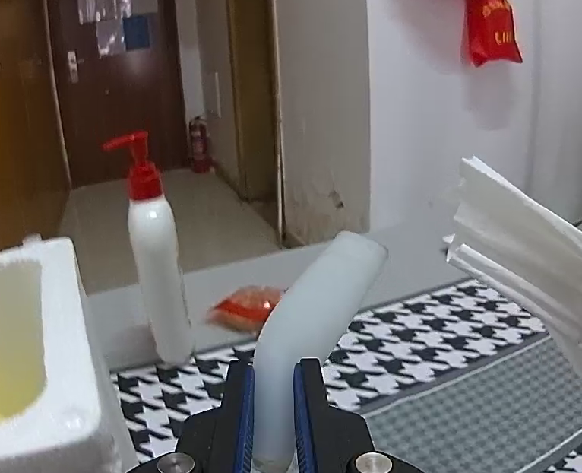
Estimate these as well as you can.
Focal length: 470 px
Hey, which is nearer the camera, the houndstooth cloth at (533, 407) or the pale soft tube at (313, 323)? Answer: The pale soft tube
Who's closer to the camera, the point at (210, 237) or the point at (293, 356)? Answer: The point at (293, 356)
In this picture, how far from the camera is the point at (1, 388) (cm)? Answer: 24.8cm
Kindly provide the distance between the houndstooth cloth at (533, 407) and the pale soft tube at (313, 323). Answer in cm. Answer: 28.3cm
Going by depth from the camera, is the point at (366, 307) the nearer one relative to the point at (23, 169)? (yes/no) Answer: Yes
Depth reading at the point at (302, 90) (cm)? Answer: 185.7cm
